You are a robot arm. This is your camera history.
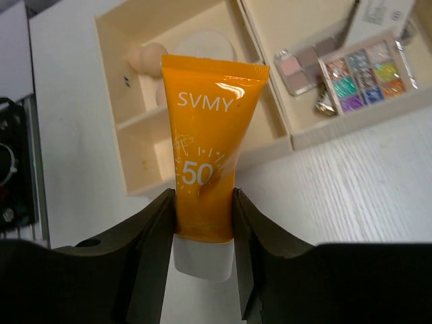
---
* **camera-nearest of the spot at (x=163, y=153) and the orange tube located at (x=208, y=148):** the orange tube located at (x=208, y=148)
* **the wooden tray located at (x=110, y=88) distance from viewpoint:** 29.5 centimeters
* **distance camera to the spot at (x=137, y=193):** 26.5 centimeters
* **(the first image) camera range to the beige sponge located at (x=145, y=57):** 32.8 centimeters
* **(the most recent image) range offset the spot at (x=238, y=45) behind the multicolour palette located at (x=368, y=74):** 7.8 centimeters
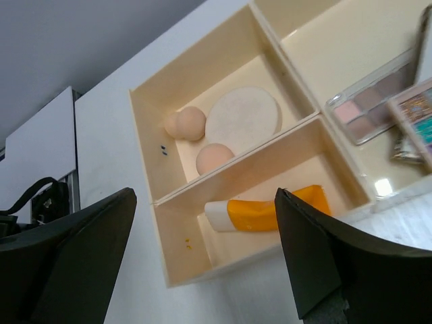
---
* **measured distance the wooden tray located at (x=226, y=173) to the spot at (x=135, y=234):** 17.5 centimeters
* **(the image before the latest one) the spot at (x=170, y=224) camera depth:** 12.4 centimeters
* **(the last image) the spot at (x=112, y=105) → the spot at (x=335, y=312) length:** 44.4 centimeters
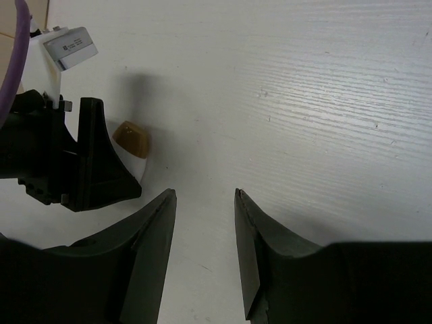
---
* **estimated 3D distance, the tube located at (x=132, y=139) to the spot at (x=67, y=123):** 16.3 centimeters
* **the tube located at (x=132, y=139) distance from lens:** 29.5 centimeters
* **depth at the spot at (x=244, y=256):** 10.1 centimeters
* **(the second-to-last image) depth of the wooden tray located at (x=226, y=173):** 23.2 centimeters
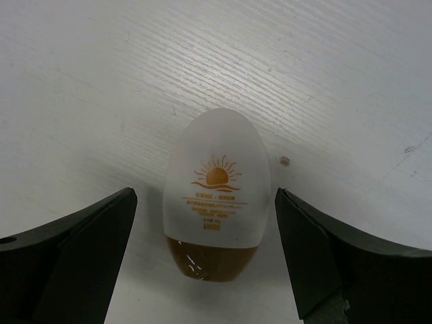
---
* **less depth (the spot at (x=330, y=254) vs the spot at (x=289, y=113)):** the spot at (x=330, y=254)
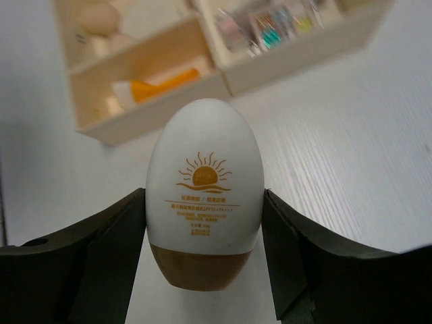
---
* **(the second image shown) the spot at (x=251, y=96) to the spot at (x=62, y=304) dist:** 26.1 centimeters
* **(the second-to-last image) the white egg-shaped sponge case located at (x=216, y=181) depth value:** 14.4 centimeters
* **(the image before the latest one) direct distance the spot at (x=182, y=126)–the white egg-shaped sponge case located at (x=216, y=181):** 4.2 centimeters
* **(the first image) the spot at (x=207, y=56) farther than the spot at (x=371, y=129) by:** 5.6 centimeters
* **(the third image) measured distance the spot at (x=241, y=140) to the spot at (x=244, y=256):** 15.6 centimeters
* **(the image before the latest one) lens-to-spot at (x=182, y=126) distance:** 16.1 centimeters
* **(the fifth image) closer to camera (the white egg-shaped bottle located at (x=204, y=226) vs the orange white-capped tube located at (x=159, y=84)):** the white egg-shaped bottle
